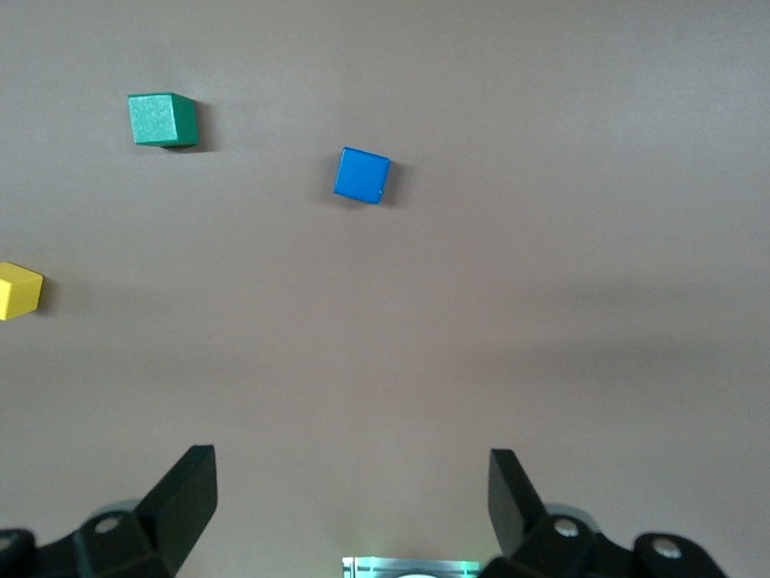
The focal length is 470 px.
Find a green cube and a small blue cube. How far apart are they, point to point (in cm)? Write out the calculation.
Green cube: pixel (161, 114), depth ≈ 48.6 cm
Small blue cube: pixel (362, 174), depth ≈ 48.8 cm
Offset in the image plane ≈ 22.0 cm
Depth offset = 48.8 − 48.6 = 0.2 cm
Total distance = √(offset in the image plane² + depth offset²) = √(22.0² + 0.2²) = 22.0 cm
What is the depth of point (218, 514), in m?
0.658
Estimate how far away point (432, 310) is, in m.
0.571
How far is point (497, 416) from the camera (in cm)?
60.0
